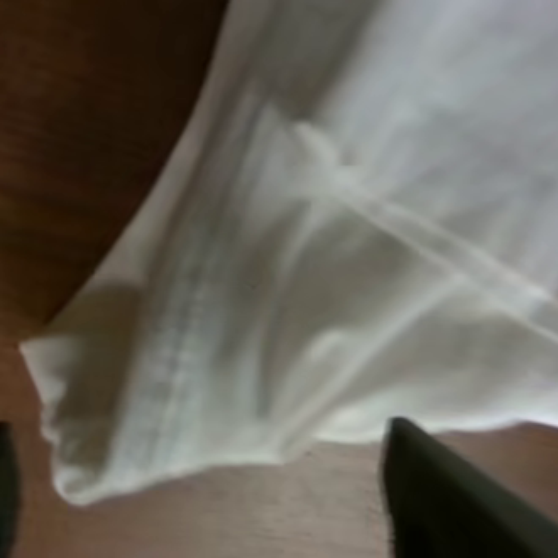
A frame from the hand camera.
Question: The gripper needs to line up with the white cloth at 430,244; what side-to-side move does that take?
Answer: right: 5.7cm

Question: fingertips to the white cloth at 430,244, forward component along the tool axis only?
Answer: 5.3cm

